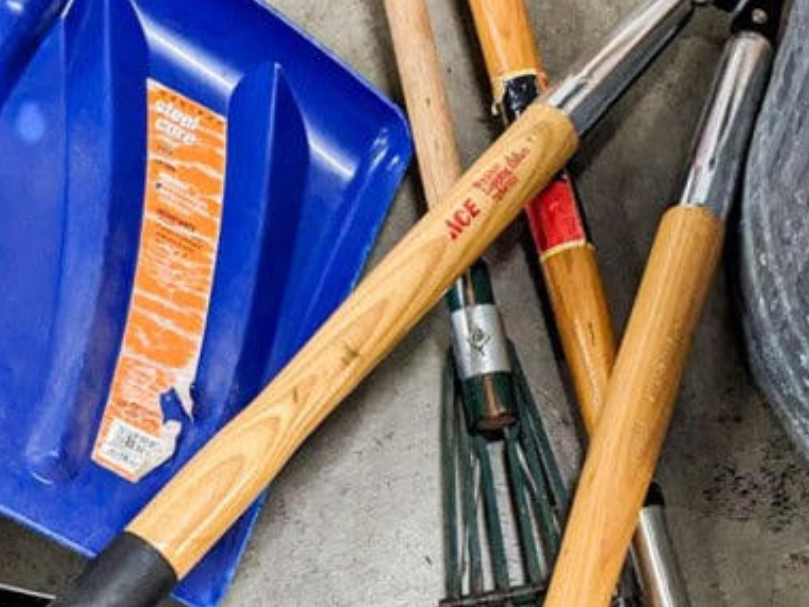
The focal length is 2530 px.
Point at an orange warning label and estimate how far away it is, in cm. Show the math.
Location: (164, 284)
Opposite edges: (135, 480), (194, 101)
Apparent size = √((194 - 135)² + (480 - 101)²) = 384 px
Physical size ≈ 18.2 cm
Depth = focal length × physical size / apparent size = 2530 × 18.2 / 384 = 119.9 cm
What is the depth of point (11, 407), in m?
1.152
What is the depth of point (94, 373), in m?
1.168
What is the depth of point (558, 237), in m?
1.248
